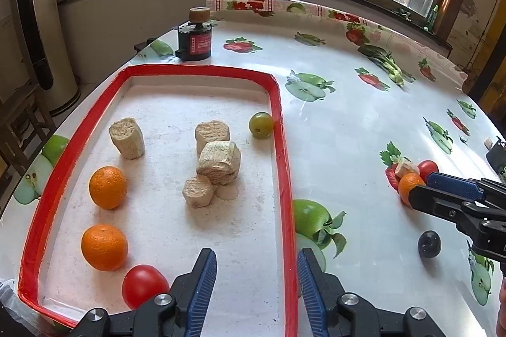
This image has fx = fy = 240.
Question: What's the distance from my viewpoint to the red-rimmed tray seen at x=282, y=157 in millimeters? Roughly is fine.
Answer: 206mm

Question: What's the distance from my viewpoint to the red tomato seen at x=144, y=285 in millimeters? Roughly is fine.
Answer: 126mm

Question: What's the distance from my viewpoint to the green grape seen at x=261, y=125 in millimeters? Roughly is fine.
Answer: 232mm

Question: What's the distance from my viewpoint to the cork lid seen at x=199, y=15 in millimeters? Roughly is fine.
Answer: 283mm

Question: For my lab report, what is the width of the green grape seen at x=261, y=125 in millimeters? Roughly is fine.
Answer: 26mm

